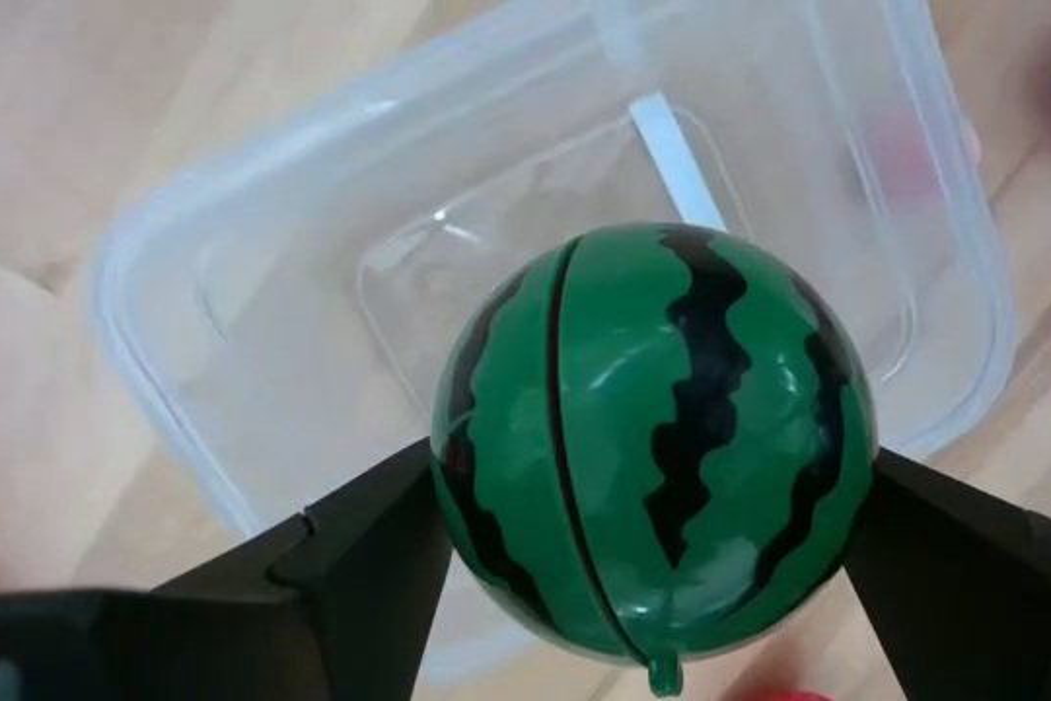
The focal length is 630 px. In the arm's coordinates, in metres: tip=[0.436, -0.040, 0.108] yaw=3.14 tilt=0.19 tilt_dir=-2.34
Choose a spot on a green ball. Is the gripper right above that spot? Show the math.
Green ball: at (652, 435)
Where the gripper would land: (649, 467)
Error right in the picture ≈ -0.007 m
Error up in the picture ≈ 0.017 m
Picture right, in the arm's axes = (cos(yaw), sin(yaw)) = (cos(3.14), sin(3.14)) = (-1.000, 0.002)
Picture up, in the arm's axes = (-sin(yaw), cos(yaw)) = (-0.002, -1.000)
Move = error right · picture right + error up · picture up = -0.007 · (-1.000, 0.002) + 0.017 · (-0.002, -1.000) = (0.007, -0.017) m
New position = tip + move = (0.436, -0.040) + (0.007, -0.017) = (0.443, -0.057) m
Length of the move = √(0.007² + (-0.017)²) = 0.018 m
Lined up (within 0.02 m)? 0.018 < 0.02, so yes
